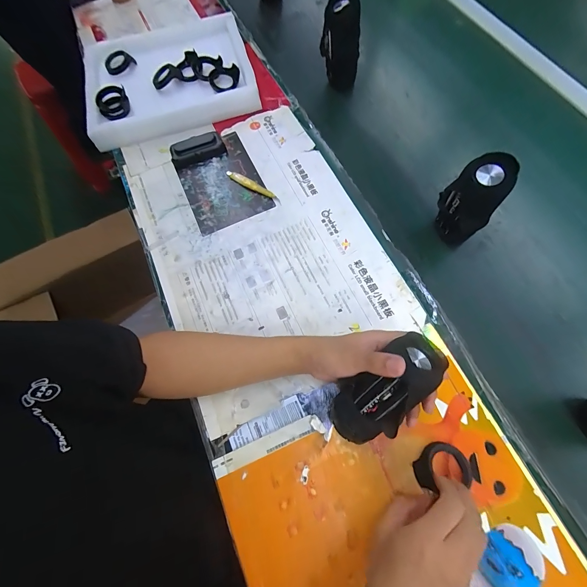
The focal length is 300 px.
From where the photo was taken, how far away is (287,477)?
39.4cm

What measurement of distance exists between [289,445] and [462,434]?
23.2cm

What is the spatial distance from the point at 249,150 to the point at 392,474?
60.9 centimetres

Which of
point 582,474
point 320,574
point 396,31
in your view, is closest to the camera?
point 320,574

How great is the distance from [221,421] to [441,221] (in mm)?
472

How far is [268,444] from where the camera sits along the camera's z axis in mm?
409

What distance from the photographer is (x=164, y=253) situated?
53.5 centimetres

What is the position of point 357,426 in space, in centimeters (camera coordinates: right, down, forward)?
(7.7, 16.0, 35.6)

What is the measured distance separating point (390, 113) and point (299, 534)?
2.531 ft

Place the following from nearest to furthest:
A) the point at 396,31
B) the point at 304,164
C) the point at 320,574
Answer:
the point at 320,574, the point at 304,164, the point at 396,31

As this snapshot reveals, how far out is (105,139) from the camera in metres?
0.613

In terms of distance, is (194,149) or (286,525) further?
(194,149)

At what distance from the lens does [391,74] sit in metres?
0.749

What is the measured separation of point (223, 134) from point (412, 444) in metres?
0.668

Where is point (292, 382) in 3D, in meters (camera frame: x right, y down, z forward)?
(-0.002, 0.131, 0.434)

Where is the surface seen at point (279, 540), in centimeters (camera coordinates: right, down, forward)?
(-1.7, 31.0, 37.2)

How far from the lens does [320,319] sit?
0.470 m

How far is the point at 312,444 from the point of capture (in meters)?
0.407

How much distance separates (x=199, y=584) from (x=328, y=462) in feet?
0.696

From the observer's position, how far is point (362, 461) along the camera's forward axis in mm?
393

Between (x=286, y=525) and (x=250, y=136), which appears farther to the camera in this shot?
(x=250, y=136)

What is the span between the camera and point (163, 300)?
19.77 inches

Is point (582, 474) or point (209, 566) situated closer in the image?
point (209, 566)
